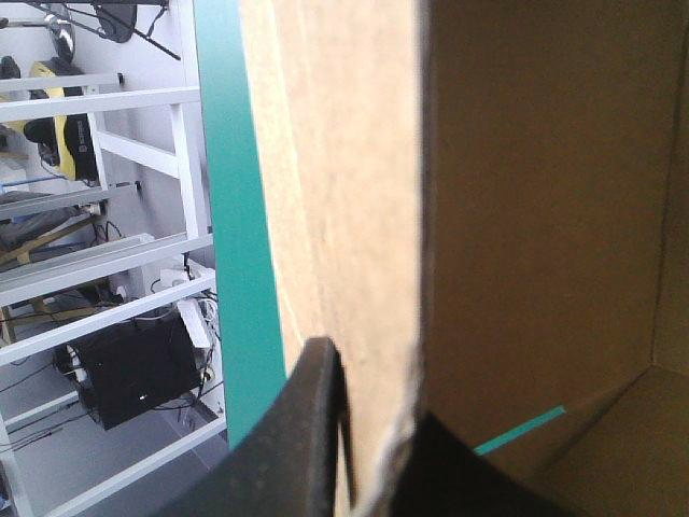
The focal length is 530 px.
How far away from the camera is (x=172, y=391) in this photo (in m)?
2.708

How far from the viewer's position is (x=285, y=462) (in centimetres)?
7.0

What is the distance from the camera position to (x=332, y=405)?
9.1 centimetres

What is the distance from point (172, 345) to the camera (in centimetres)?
273.9

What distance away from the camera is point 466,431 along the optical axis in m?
0.203

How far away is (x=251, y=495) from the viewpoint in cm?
6.2

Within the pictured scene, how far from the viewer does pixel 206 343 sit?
9.038 feet

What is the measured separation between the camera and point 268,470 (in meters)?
0.069

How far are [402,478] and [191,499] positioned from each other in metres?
0.025

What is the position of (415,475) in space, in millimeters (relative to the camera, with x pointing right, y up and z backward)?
(9, -30, -66)

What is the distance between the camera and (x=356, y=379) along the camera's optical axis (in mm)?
94

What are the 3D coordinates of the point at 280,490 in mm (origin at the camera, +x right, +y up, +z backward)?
(-7, -31, -63)

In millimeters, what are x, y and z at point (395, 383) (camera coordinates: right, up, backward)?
(8, -23, -80)

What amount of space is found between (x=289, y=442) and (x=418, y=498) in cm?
2.2
